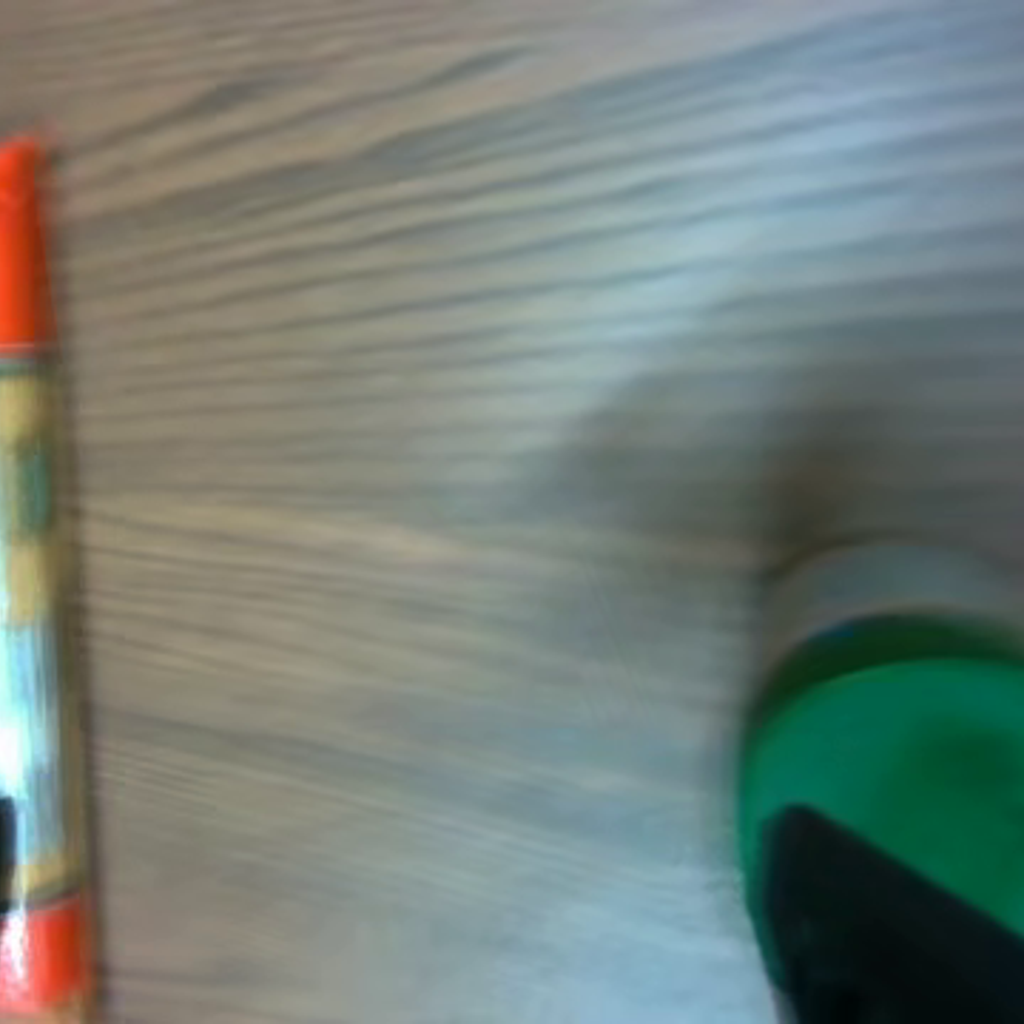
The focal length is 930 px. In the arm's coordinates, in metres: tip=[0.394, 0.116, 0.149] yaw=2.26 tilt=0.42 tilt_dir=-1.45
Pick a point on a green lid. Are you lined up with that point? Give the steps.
Green lid: pixel (951, 755)
Going straight down, the gripper lands at: (608, 527)
Offset right in the image: about 0.065 m
Offset up in the image: about -0.012 m
Image right, in the arm's axes = (cos(yaw), sin(yaw)) = (cos(2.26), sin(2.26)) = (-0.636, 0.772)
Image up, in the arm's axes = (-sin(yaw), cos(yaw)) = (-0.772, -0.636)
Move = offset right * image right + offset up * image up = 0.065 * (-0.636, 0.772) + (-0.012) * (-0.772, -0.636) = (-0.032, 0.058) m
Goal = tip + move = (0.394, 0.116) + (-0.032, 0.058) = (0.362, 0.174) m
Length of the move = sqrt((-0.032)^2 + 0.058^2) = 0.066 m
Lined up (within 0.02 m)? 0.066 >= 0.02, so no
